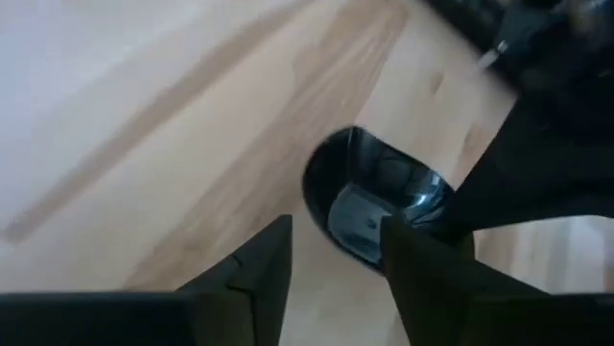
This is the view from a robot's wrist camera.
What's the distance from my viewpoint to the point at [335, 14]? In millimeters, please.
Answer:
Roughly 265 mm.
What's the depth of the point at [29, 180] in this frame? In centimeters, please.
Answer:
I'd estimate 14.3 cm.
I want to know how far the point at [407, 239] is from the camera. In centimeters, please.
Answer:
That's 8.5 cm.
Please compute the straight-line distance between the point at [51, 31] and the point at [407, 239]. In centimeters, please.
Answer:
About 21.5 cm, straight-line.
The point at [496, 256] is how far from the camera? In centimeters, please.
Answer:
The depth is 23.0 cm.
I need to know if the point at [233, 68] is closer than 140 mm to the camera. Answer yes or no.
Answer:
No
